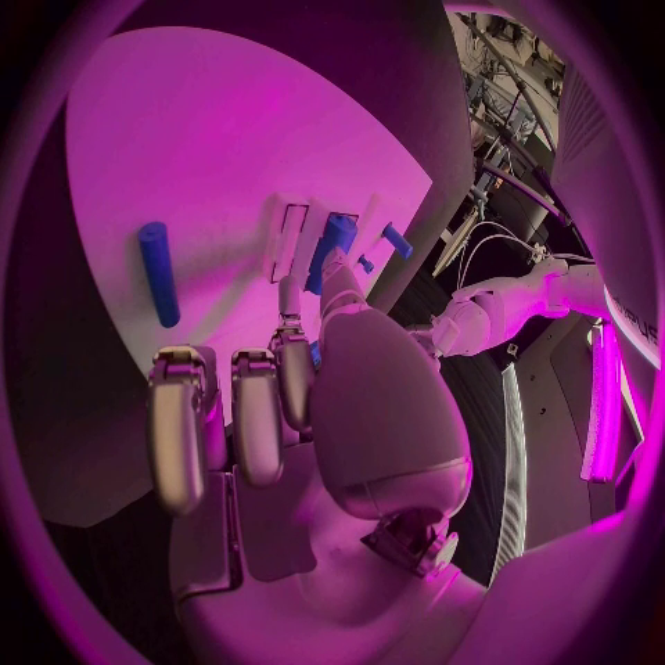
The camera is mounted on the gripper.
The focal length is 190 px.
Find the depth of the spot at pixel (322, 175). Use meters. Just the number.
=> 0.117
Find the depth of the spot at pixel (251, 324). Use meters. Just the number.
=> 0.177
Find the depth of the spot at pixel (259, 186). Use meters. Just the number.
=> 0.093
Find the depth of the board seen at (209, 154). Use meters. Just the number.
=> 0.063
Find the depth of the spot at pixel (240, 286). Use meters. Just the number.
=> 0.134
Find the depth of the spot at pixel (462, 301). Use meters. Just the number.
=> 0.323
